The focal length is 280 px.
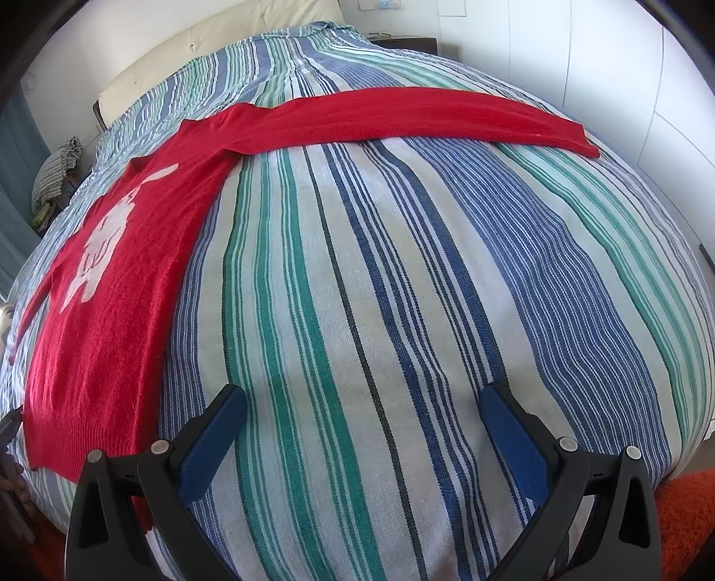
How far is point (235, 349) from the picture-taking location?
0.112m

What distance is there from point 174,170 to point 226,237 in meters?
0.186

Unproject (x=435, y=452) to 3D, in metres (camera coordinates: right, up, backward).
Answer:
(0.025, -0.049, -0.081)

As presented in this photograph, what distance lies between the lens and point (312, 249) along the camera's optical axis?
0.435 feet

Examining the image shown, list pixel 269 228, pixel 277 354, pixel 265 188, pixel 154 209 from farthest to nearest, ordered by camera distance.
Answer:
pixel 154 209, pixel 265 188, pixel 269 228, pixel 277 354

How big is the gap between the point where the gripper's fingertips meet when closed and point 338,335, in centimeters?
3.5

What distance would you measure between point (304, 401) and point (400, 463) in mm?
41

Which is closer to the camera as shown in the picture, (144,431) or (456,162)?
(144,431)

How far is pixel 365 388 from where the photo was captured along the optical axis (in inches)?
3.78

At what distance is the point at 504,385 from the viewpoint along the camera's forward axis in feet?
0.274

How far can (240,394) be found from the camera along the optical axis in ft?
0.313

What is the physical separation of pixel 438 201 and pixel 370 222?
39 millimetres

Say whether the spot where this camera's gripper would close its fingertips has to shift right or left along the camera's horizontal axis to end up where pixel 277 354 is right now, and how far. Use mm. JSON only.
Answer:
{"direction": "left", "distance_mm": 35}

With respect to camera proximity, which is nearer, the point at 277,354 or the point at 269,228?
the point at 277,354

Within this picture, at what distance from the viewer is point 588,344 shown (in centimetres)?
8.5

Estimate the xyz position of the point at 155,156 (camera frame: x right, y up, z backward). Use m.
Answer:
(-0.337, 0.248, -0.307)

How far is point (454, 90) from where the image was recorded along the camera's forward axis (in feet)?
0.659

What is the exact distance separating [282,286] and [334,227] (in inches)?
1.61

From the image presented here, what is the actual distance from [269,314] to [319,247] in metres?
0.041

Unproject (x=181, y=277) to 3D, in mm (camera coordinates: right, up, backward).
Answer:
(-107, 18, -139)

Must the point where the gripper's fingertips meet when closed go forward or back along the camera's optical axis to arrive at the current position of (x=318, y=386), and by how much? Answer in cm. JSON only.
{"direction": "back", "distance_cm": 3.0}

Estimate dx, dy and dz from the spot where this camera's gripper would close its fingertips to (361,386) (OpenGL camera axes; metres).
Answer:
(-0.001, 0.008, 0.033)

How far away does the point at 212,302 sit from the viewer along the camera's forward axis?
0.421ft

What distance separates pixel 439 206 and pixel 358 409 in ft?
0.347

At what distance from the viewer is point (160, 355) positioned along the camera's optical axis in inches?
4.47

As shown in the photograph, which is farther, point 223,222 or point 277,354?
point 223,222

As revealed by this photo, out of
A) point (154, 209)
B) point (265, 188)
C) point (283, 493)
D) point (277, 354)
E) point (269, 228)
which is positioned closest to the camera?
point (283, 493)
